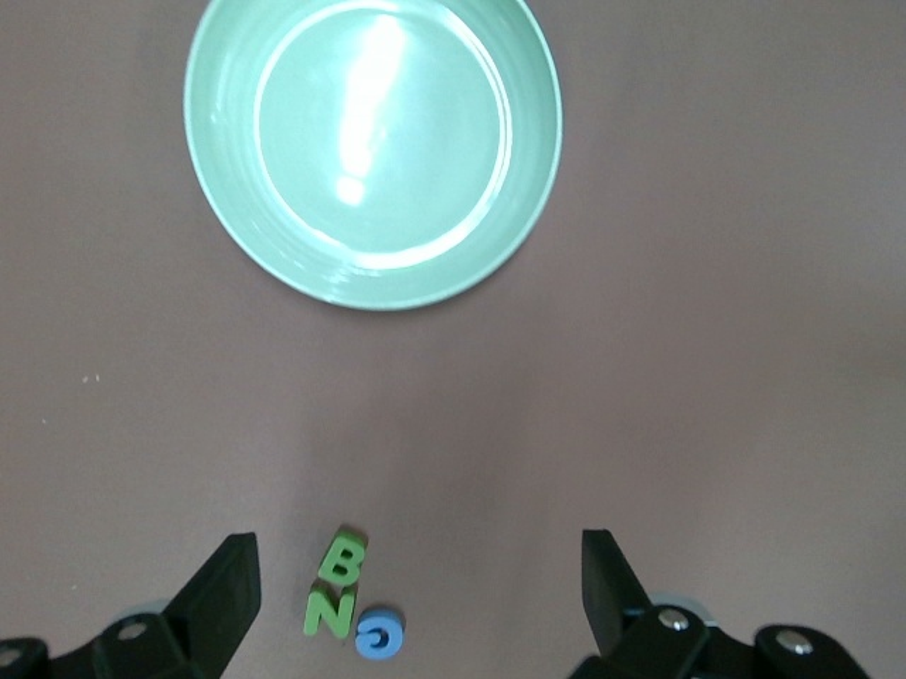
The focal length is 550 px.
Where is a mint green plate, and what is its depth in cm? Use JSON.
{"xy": [375, 137], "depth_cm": 31.1}
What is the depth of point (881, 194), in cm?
35.2
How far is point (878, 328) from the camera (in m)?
0.369
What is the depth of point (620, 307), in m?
0.346
